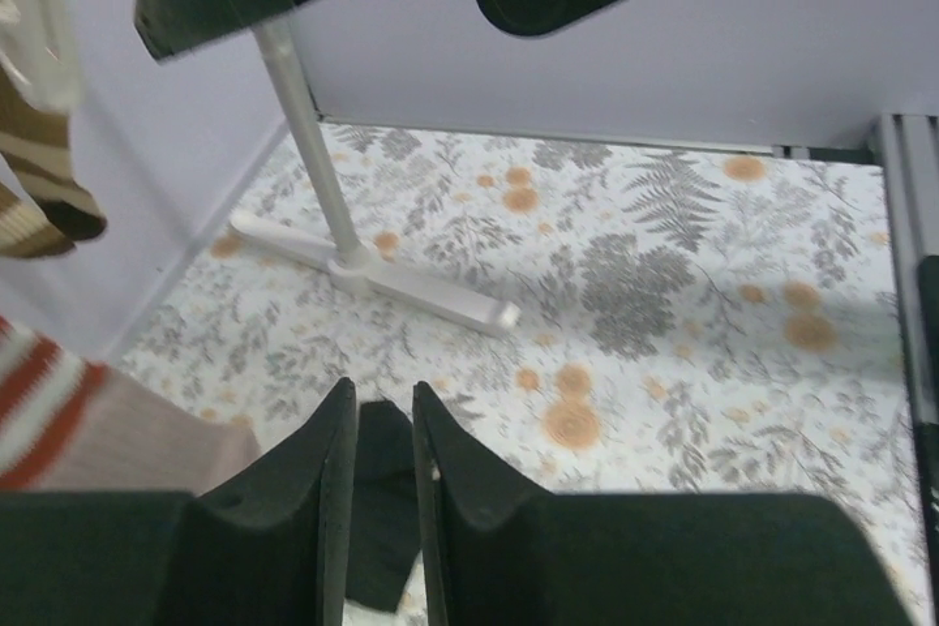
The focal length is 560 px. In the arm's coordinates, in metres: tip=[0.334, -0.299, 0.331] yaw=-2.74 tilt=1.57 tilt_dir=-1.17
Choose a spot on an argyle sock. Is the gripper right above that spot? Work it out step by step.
Argyle sock: at (28, 133)
Where the gripper would land: below the image
Error right in the image ≈ -0.278 m
Error up in the image ≈ 0.281 m
Image right, in the arm's axes = (cos(yaw), sin(yaw)) = (cos(-2.74), sin(-2.74)) = (-0.920, -0.391)
Image up, in the arm's axes = (-sin(yaw), cos(yaw)) = (0.391, -0.920)
Move = error right · image right + error up · image up = -0.278 · (-0.920, -0.391) + 0.281 · (0.391, -0.920) = (0.366, -0.150) m
Target = tip + move = (0.334, -0.299) + (0.366, -0.150) = (0.700, -0.449) m
Length of the move = √(0.366² + (-0.150)²) = 0.396 m
Lined up (within 0.02 m)? 0.396 ≥ 0.02, so no
